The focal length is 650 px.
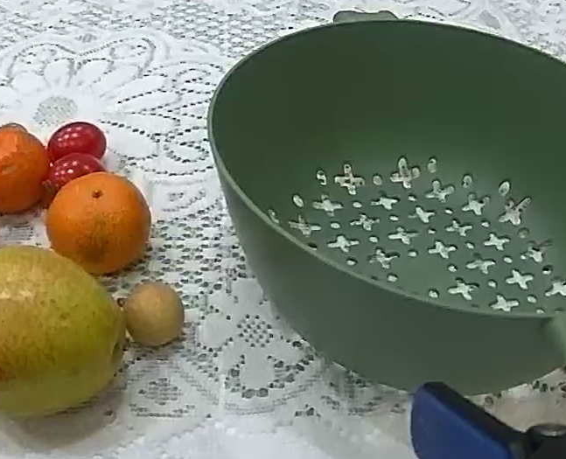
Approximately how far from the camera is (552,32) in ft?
1.727

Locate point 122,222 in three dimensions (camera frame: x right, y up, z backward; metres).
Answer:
(-0.069, 0.003, -0.276)

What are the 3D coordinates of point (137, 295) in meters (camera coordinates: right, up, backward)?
(-0.057, -0.026, -0.255)

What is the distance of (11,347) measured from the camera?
20.0 centimetres

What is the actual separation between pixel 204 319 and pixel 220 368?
2.7 centimetres

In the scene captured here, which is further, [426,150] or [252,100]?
[426,150]

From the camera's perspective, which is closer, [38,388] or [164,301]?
[38,388]

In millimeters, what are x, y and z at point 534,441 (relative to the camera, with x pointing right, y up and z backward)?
(40, -33, -94)

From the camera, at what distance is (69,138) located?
0.330 meters

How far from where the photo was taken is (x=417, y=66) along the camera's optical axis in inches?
12.82

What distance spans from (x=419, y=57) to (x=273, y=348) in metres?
0.166

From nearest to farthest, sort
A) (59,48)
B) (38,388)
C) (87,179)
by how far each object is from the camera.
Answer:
(38,388)
(87,179)
(59,48)

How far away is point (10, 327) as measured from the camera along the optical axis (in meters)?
0.201

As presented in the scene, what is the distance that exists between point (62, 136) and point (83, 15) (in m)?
0.228

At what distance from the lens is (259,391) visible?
250 millimetres

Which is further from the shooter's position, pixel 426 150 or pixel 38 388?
pixel 426 150

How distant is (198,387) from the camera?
9.90 inches

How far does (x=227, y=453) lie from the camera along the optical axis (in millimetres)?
230

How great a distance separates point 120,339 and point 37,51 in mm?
319

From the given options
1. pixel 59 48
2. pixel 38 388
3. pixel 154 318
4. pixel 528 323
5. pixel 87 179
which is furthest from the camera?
pixel 59 48

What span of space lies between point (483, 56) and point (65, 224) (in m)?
0.220

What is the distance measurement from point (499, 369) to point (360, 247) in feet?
0.406

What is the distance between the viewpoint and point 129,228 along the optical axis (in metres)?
0.278
